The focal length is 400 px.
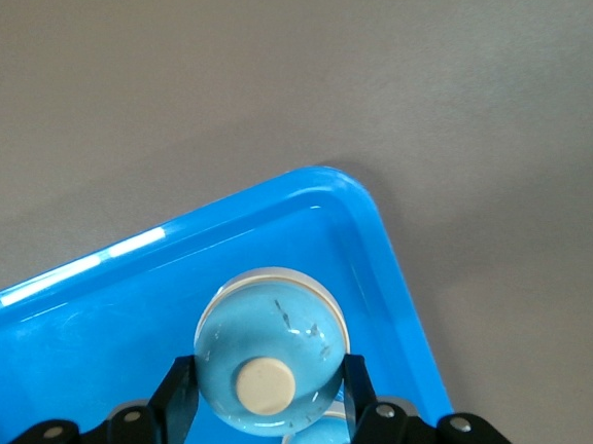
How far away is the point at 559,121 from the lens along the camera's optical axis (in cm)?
24.2

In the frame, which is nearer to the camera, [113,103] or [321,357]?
[321,357]

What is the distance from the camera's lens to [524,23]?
0.238m

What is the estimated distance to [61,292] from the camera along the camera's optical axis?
9.41 inches

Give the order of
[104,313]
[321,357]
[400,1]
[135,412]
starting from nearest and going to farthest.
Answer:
[135,412], [321,357], [400,1], [104,313]

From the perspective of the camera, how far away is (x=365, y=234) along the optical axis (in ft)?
0.737

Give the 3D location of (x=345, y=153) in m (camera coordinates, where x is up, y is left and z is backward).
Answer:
(0.043, -0.031, -0.251)

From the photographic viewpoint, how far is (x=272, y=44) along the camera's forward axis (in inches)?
9.73

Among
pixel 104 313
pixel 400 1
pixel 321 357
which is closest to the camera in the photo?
pixel 321 357

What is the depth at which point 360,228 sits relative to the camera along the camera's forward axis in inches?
8.83

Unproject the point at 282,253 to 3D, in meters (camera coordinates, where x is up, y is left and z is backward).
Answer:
(-0.020, 0.009, -0.255)

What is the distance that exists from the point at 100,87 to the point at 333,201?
167 mm

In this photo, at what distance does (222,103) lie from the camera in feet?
0.828

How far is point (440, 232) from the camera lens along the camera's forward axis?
9.96 inches

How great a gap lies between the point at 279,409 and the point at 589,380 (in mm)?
240

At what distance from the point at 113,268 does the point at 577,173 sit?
0.286m

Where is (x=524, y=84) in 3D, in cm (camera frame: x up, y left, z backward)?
(8.3, -13.8, -24.1)

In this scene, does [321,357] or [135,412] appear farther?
[321,357]

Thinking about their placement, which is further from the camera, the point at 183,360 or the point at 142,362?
the point at 142,362

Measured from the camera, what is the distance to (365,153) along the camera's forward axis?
0.251m

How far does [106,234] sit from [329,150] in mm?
158

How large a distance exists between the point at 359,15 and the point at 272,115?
0.080m
